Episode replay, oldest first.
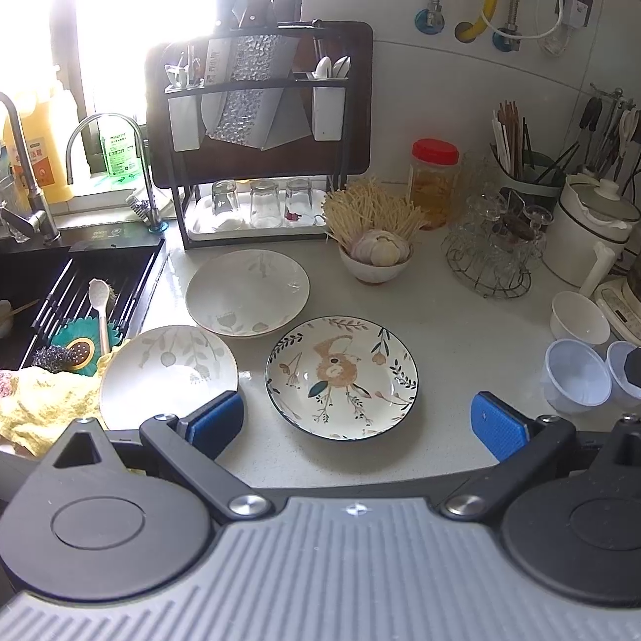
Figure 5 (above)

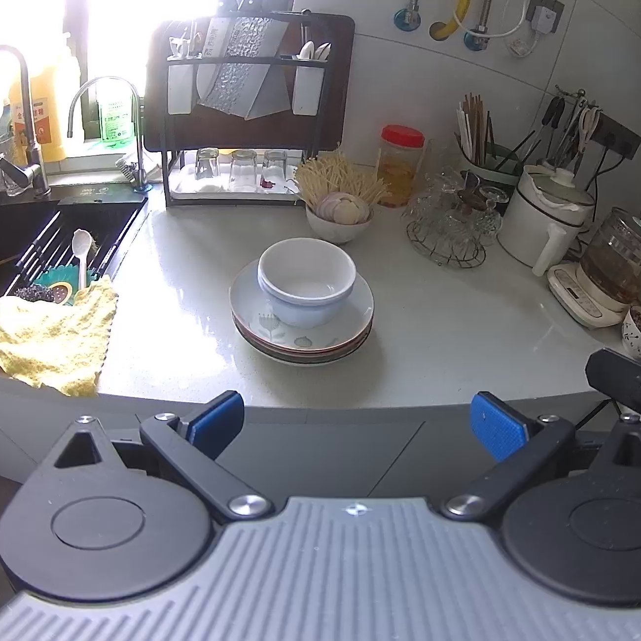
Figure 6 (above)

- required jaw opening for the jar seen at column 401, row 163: 9.3 centimetres
